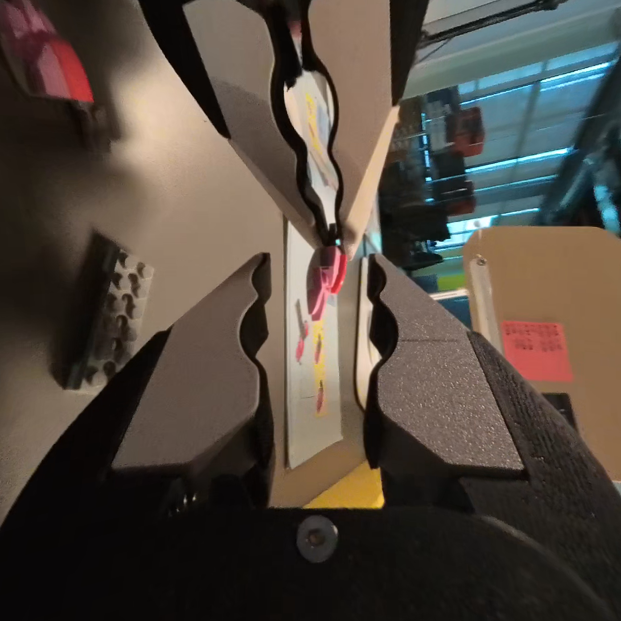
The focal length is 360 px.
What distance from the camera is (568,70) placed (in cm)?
362.6

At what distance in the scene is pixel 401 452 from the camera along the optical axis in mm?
70

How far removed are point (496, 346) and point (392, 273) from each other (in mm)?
399

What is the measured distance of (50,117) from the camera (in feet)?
0.374

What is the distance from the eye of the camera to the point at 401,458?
0.233ft

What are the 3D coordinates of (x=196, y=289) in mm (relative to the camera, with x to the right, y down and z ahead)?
(-54, -11, 174)

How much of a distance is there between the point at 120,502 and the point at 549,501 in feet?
0.228

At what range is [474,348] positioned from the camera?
0.288 ft

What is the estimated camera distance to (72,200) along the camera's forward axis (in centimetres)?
11.9

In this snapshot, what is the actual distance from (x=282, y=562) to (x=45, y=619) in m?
0.029

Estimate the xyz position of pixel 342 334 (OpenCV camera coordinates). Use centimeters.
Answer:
(3.7, 2.6, 40.4)

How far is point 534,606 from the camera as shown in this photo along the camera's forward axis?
4.5 cm

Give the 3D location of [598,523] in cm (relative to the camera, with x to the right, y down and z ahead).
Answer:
(4.4, 3.2, 5.6)

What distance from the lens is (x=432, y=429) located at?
0.070 meters

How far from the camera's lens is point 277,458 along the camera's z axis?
23.7 cm
